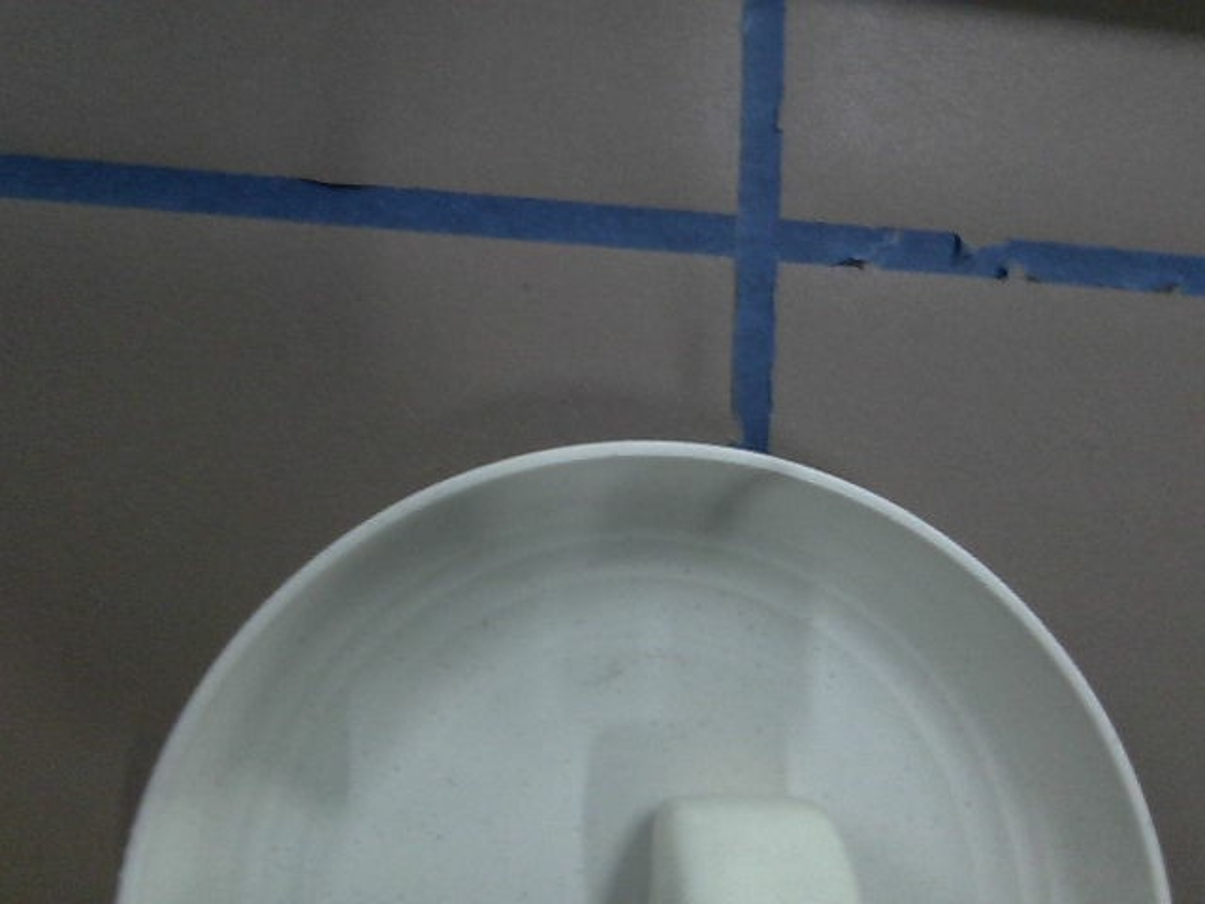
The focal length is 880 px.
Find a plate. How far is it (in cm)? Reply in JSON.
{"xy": [473, 716], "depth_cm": 18.6}
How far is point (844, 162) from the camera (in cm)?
20.5
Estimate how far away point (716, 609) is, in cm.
19.0
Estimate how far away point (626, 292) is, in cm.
20.0
